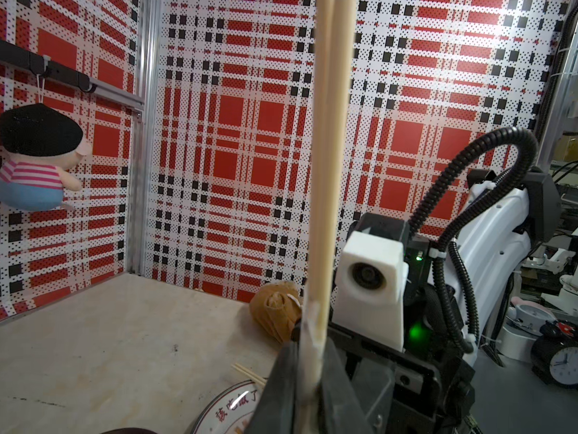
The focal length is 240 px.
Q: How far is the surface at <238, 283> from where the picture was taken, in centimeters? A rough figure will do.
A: 75 centimeters
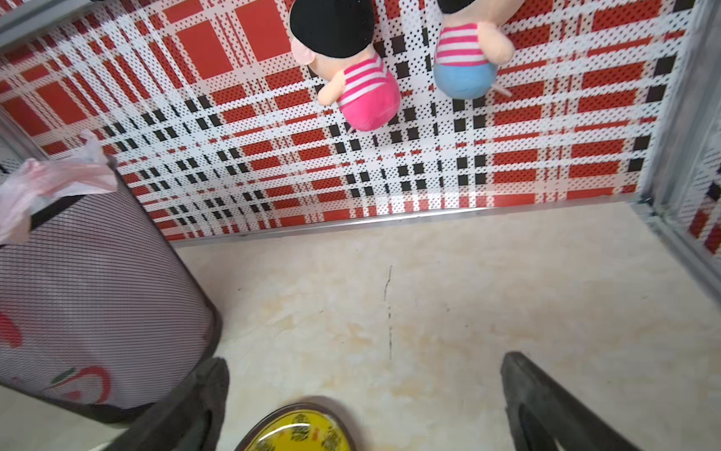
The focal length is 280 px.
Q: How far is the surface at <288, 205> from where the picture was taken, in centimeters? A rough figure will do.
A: 64 centimeters
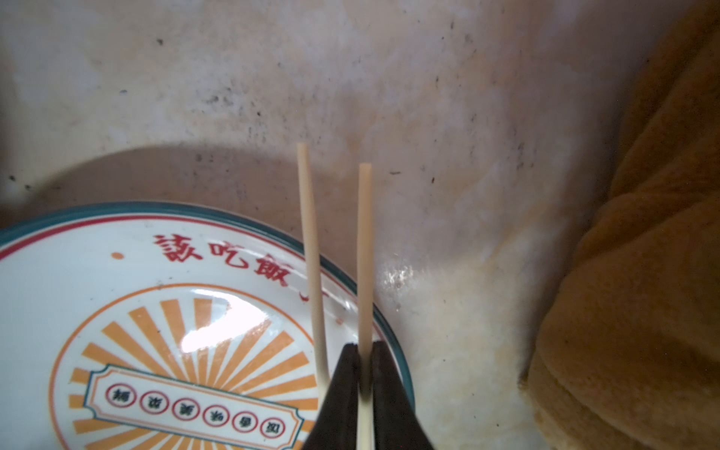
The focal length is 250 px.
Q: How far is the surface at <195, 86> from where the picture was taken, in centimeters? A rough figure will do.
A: 10 centimeters
